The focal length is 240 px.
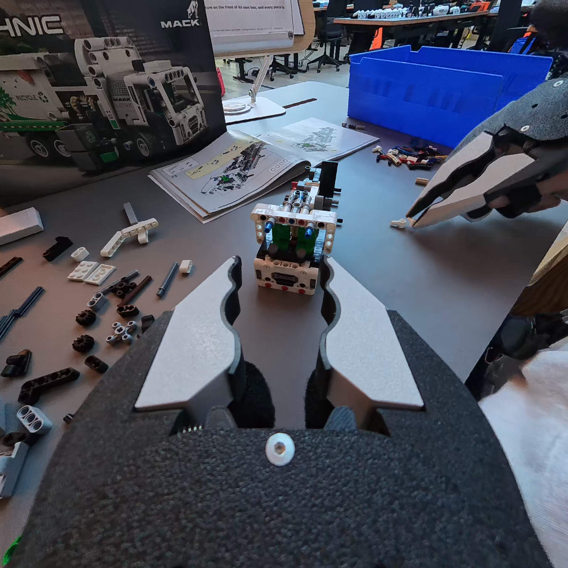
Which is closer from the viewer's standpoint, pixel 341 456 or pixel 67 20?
pixel 341 456

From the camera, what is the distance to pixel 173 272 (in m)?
0.242

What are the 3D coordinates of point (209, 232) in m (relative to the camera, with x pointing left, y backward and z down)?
(0.090, -0.285, -0.062)

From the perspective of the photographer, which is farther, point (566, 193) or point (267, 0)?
point (267, 0)

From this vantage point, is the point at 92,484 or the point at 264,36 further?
the point at 264,36

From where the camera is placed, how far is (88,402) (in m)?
0.062

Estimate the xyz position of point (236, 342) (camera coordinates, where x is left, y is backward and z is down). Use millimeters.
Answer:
(16, -79, 19)

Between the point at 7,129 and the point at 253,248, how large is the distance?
0.333 meters

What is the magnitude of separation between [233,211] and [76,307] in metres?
0.194

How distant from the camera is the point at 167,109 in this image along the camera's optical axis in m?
0.369

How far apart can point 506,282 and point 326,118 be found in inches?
19.71

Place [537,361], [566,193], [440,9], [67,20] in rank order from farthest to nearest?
[440,9] > [67,20] > [566,193] > [537,361]

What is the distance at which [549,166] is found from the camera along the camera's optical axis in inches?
7.61

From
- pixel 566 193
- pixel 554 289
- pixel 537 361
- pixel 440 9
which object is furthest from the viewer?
pixel 440 9

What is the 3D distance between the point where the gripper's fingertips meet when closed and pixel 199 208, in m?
0.211

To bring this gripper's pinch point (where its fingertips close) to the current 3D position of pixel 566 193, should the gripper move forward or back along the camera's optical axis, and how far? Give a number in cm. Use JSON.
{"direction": "forward", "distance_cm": 8.8}

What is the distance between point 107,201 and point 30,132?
0.108 m

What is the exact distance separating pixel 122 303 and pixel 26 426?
97 millimetres

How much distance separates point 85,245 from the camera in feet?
0.896

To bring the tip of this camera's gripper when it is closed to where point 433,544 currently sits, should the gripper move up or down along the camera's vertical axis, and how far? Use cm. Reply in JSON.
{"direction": "down", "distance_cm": 5.7}

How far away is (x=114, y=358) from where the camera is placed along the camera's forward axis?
18.5cm

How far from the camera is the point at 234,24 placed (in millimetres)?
426

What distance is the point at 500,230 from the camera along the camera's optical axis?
275 mm

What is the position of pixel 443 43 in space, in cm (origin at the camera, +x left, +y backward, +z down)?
(-229.3, -343.6, -347.5)

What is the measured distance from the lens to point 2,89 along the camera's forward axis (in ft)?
0.879

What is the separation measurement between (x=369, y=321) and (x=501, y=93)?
0.679 m

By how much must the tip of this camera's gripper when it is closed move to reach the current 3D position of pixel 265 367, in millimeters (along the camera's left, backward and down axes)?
(14, -26, 77)
